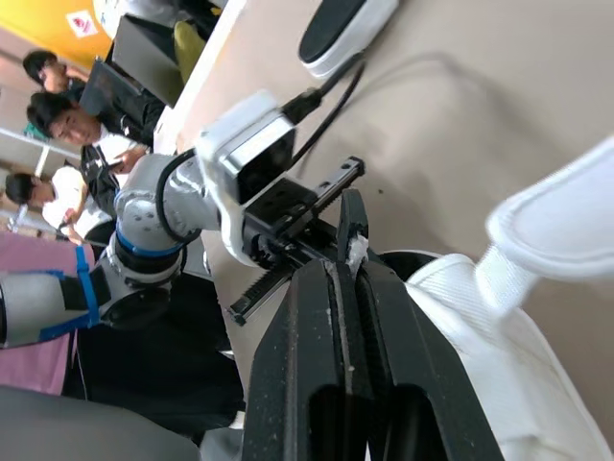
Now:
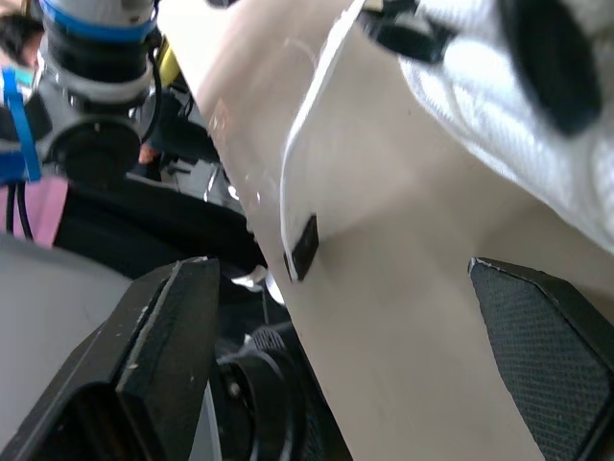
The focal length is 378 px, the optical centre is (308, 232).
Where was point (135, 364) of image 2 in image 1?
on the gripper
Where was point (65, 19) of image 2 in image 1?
[134, 254]
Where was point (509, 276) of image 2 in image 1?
on the gripper
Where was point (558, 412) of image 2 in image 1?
on the gripper
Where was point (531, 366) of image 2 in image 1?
on the gripper
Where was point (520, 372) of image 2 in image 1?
on the gripper
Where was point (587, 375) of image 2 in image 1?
on the gripper
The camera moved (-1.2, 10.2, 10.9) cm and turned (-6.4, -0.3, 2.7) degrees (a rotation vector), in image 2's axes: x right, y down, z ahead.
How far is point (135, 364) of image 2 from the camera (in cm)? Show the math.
In image 1: it moves with the camera, so can't triangulate
Depth by eye ≈ 5.8 cm
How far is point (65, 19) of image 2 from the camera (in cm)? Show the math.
In image 1: (134, 254)
Lens distortion: small
Without the rotation = (134, 254) rotated by (6.4, 0.3, -2.7) degrees = (137, 220)
Disparity in y = 220 − 19 = 201 px
Pixels from centre = 220 − 232 = -12 px
Depth = (focal length × move down − pixels from centre × move ahead) ÷ disparity = (378 × 10.2 − (-12) × 10.9) ÷ 201 = (3855.6 − (-130.8)) ÷ 201 = 3986.4 ÷ 201 = 19.8 cm
